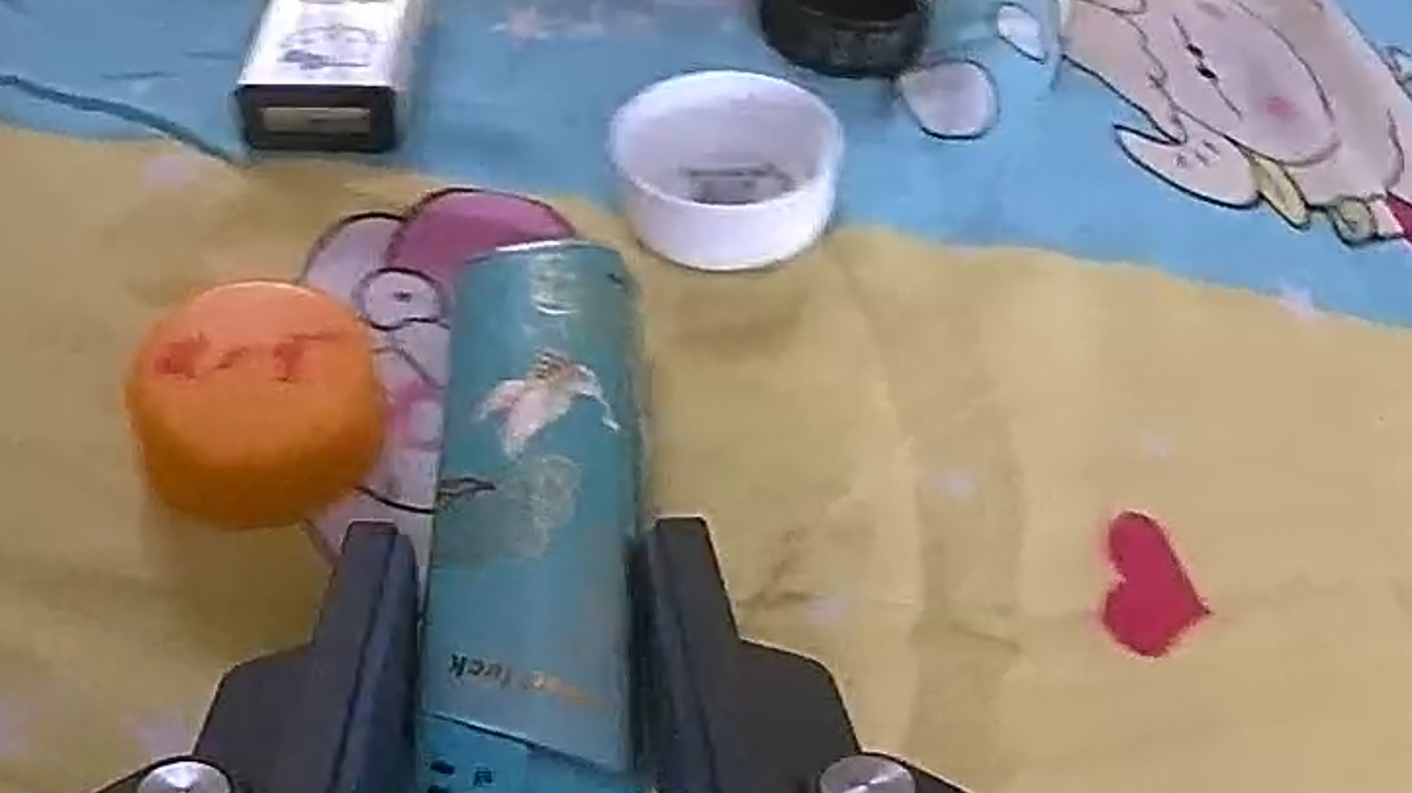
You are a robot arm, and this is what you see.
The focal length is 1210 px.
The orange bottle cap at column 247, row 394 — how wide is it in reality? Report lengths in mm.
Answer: Around 29 mm, I'd say.
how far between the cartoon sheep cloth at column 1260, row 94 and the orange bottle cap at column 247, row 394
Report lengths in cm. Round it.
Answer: I'd say 18 cm.
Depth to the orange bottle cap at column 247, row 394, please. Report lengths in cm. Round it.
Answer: Somewhere near 13 cm.
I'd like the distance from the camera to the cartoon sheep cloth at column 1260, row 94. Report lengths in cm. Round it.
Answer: I'd estimate 19 cm.
